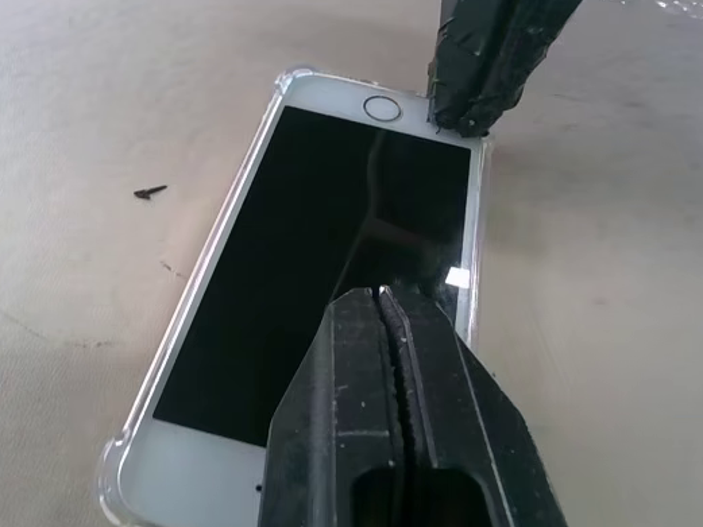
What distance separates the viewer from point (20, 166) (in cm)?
12.4

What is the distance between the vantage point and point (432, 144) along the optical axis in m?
0.138

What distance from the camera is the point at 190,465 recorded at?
0.288 feet

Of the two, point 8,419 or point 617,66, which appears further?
point 617,66

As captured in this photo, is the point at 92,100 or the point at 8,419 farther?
the point at 92,100

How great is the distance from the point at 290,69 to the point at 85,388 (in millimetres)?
106

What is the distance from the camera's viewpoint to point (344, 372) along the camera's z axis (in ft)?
0.215

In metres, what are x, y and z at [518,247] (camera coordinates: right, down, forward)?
(0.040, -0.004, 0.129)

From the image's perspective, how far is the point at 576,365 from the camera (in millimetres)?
112

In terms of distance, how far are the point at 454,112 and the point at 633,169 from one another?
2.29 inches

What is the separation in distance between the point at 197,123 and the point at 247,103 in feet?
0.051

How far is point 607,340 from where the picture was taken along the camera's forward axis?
11.7 centimetres

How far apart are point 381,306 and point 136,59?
4.46 inches

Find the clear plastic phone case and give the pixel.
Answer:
(112, 480)

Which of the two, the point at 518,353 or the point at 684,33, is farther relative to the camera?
the point at 684,33

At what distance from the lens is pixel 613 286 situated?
0.414 ft

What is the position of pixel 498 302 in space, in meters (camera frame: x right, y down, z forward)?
(0.032, 0.009, 0.119)

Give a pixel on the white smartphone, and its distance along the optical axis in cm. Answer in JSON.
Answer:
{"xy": [315, 258], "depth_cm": 12.2}

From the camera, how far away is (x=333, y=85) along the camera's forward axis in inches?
5.82
